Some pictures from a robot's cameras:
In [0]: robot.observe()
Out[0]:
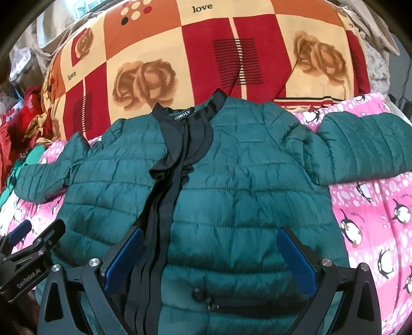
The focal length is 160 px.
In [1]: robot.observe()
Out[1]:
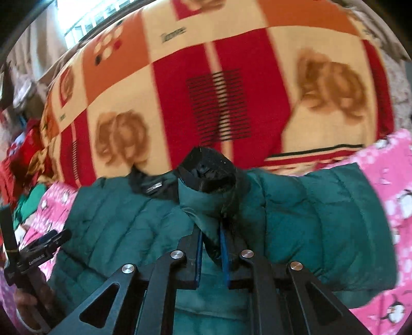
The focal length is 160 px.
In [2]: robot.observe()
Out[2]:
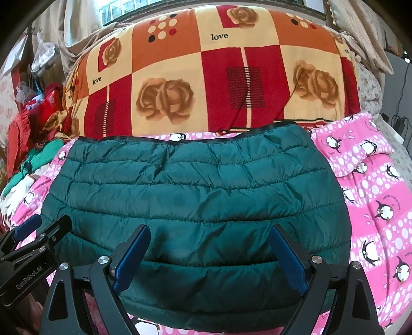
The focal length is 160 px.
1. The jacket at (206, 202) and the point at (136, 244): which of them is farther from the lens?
The jacket at (206, 202) is deeper.
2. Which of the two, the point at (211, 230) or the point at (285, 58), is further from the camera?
The point at (285, 58) lies farther out.
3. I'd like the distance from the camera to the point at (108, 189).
Depth: 171 millimetres.
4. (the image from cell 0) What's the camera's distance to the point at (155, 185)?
Roughly 201 millimetres.
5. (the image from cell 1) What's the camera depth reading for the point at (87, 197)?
The camera is 282 millimetres from the point at (87, 197).
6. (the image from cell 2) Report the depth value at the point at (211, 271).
It's 115 millimetres away.
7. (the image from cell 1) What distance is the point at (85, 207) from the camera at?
Looks like 261 millimetres.
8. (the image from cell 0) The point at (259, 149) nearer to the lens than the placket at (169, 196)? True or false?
false
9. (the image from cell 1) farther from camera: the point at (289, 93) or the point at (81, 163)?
The more distant is the point at (81, 163).
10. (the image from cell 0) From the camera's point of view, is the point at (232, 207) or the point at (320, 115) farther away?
The point at (320, 115) is further away.
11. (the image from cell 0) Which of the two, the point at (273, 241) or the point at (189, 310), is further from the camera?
My answer is the point at (273, 241).
